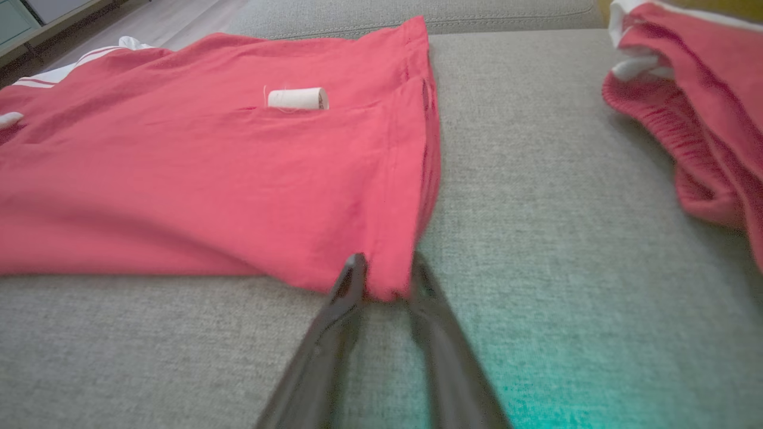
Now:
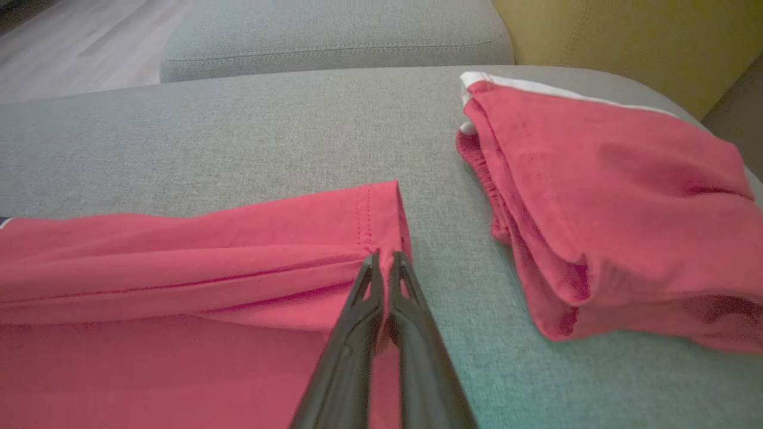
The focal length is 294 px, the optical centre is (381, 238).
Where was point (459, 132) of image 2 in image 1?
[609, 77]
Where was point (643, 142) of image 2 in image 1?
out of view
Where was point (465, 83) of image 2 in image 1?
[624, 8]
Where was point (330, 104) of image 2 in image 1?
hidden
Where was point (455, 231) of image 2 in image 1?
[624, 204]
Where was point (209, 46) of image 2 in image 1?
[271, 26]
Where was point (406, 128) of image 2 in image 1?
[520, 82]
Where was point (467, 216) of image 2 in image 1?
[636, 185]
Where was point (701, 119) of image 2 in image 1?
out of view
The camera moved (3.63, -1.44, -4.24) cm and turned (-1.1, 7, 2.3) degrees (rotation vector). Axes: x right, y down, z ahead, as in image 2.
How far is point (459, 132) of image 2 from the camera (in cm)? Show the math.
In image 1: (609, 77)
Lens distortion: too large to triangulate
Depth by eye ≈ 18.2 cm
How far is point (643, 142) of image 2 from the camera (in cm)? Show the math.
In image 1: out of view, so can't triangulate
Depth by eye ≈ 14.0 cm
